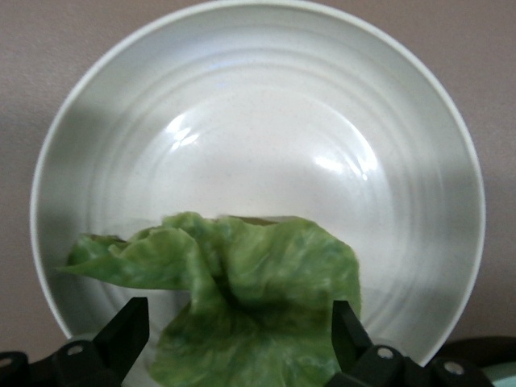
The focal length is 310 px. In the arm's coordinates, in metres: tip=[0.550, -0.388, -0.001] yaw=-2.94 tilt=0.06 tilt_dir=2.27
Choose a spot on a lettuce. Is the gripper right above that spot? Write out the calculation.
Lettuce: at (264, 284)
Going straight down, the gripper lands at: (240, 315)
Offset right in the picture: about 0.013 m
Offset up in the picture: about 0.023 m
Picture right, in the arm's axes = (cos(yaw), sin(yaw)) = (cos(-2.94), sin(-2.94)) = (-0.980, -0.200)
Picture up, in the arm's axes = (-sin(yaw), cos(yaw)) = (0.200, -0.980)
Move = offset right * picture right + offset up * picture up = 0.013 * (-0.980, -0.200) + 0.023 * (0.200, -0.980) = (-0.008, -0.025) m
New position = tip + move = (0.550, -0.388) + (-0.008, -0.025) = (0.542, -0.413) m
Distance to move = sqrt((-0.008)^2 + (-0.025)^2) = 0.026 m
Lined up (within 0.02 m)? 0.026 >= 0.02, so no
